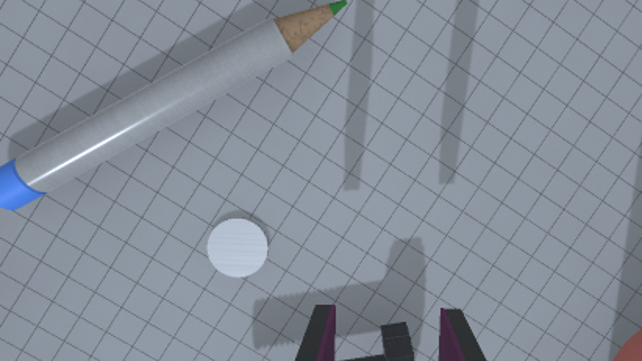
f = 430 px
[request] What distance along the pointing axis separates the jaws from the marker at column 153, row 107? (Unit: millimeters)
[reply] 22 millimeters
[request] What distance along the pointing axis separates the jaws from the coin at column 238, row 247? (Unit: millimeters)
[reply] 34 millimeters
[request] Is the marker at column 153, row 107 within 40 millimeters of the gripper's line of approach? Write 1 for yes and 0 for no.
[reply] 0
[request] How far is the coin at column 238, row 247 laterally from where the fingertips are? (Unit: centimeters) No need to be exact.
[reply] 5 centimeters to the left
